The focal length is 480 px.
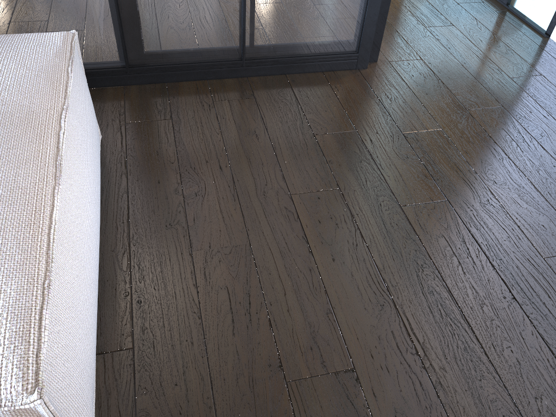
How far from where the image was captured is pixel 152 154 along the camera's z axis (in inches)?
58.1

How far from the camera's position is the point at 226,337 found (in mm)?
1055

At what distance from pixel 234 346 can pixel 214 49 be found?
112 centimetres

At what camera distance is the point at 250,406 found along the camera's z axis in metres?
0.95

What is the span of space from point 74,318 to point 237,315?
0.40 m

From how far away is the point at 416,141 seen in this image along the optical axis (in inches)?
63.1

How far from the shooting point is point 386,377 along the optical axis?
1.01m

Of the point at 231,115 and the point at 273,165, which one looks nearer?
the point at 273,165

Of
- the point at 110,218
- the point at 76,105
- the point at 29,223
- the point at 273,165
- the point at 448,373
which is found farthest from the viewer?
the point at 273,165

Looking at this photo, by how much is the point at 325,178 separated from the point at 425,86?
71 centimetres

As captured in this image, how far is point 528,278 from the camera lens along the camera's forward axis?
122 centimetres

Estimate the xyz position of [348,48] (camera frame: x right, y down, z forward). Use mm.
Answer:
(271, -630, 1853)

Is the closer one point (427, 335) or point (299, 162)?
point (427, 335)

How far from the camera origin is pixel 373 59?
77.0 inches

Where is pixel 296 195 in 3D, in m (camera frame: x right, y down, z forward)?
(0.05, -0.05, 1.39)

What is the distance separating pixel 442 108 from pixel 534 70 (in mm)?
567

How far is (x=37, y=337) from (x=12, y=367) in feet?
0.17

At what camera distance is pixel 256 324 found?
1.08 meters

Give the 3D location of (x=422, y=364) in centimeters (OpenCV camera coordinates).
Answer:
(31, 33, 104)

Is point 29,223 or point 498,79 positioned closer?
point 29,223

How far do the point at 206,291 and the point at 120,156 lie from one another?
0.57 m

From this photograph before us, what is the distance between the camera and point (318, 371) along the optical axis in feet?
3.32

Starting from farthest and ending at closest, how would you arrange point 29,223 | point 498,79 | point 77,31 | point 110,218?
1. point 498,79
2. point 77,31
3. point 110,218
4. point 29,223
